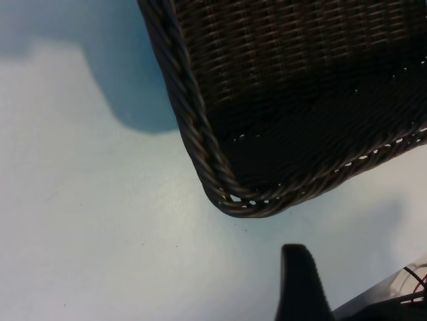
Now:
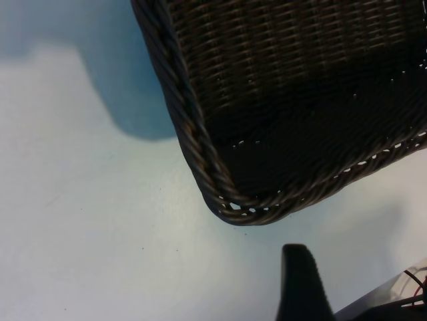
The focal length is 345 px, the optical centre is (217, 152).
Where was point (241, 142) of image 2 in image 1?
[242, 135]
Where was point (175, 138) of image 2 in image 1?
[176, 128]
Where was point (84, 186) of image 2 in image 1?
[84, 178]
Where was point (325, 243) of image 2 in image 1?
[325, 239]
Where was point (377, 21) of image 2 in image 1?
[379, 16]
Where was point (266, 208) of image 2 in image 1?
[266, 201]
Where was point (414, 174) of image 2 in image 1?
[414, 171]
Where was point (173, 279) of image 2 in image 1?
[172, 273]
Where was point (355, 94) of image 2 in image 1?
[356, 90]
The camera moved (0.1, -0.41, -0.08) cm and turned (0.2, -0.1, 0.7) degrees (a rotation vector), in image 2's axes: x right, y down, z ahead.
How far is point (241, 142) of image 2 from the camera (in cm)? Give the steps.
Match in image 1: (242, 135)
Lens distortion: small
Without the rotation = (242, 135) rotated by (-0.2, 0.1, -0.7) degrees = (242, 136)
Parallax in y = 136 − 142 = -6 px, too small to triangulate
Depth ≈ 26.2 cm
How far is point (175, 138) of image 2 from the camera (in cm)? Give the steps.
Match in image 1: (176, 128)
Lens distortion: small
Without the rotation = (176, 128) rotated by (-0.2, 0.1, -0.7) degrees = (176, 130)
Parallax in y = 130 − 138 = -8 px, too small to triangulate
Depth ≈ 26.6 cm
